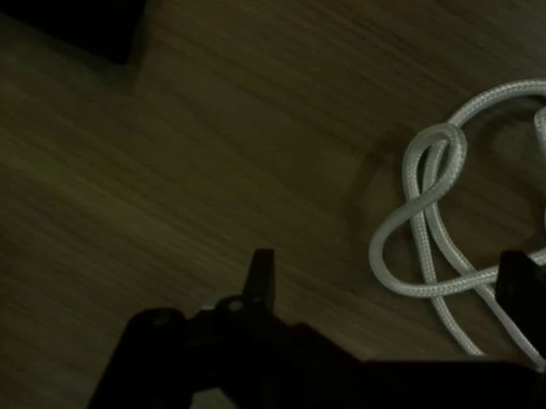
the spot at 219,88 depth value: 20 cm
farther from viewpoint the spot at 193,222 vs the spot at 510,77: the spot at 193,222
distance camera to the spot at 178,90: 20 cm
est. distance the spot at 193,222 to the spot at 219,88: 7 cm
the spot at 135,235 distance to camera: 22 cm
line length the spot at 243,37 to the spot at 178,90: 4 cm
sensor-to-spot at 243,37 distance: 19 cm
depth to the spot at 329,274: 21 cm
